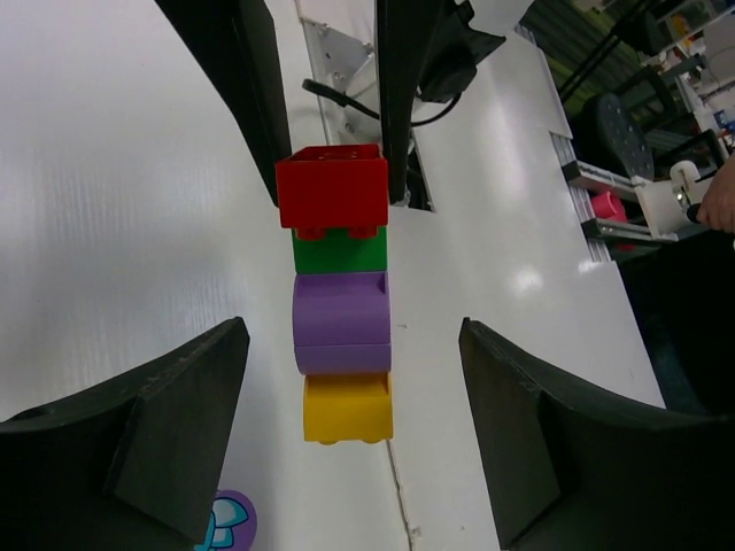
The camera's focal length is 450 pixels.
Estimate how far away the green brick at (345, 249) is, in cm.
15.3
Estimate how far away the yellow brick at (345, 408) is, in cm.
16.0
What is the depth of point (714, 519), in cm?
4.5
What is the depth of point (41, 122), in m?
0.27
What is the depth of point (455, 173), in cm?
54.8
